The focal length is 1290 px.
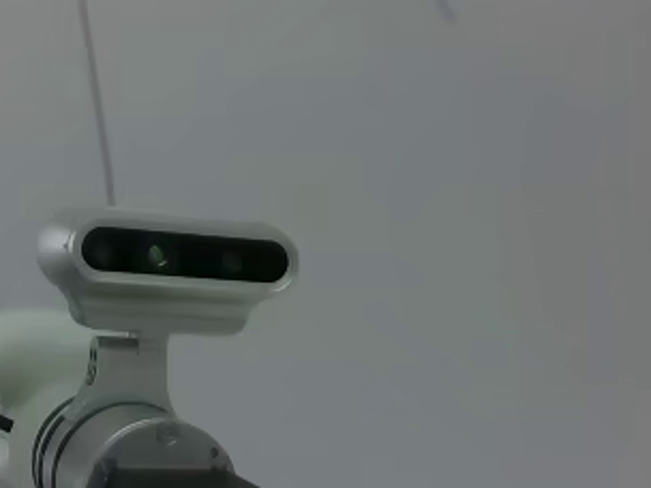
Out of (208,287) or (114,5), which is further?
(114,5)

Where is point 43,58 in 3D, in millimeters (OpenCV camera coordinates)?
(-180, -119, 826)

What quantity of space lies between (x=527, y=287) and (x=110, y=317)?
50.9 cm

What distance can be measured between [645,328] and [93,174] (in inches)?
15.92

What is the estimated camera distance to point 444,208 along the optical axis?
0.899 meters

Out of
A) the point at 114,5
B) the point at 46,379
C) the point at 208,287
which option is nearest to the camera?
the point at 208,287

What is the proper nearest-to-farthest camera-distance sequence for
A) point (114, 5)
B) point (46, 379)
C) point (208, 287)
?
point (208, 287) < point (46, 379) < point (114, 5)

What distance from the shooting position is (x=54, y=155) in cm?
83.0

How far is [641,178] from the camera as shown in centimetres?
93.3

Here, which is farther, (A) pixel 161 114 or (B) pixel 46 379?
(A) pixel 161 114

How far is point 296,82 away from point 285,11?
4.7 centimetres

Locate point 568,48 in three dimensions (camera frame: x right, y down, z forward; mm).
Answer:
(167, -135, 917)

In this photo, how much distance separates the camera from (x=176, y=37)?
2.780 ft

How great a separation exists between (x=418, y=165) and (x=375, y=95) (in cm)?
5.7

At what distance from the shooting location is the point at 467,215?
35.56 inches

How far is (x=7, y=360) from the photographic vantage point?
1.751ft

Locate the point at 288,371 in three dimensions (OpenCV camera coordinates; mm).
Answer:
(-25, 86, 875)

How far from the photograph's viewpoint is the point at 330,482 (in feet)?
2.903

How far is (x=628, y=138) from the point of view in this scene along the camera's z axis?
0.930 metres

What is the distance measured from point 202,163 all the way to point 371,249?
0.428 feet

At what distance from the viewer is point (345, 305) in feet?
2.900

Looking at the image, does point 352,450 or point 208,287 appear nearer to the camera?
point 208,287

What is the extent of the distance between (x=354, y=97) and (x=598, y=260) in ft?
0.688
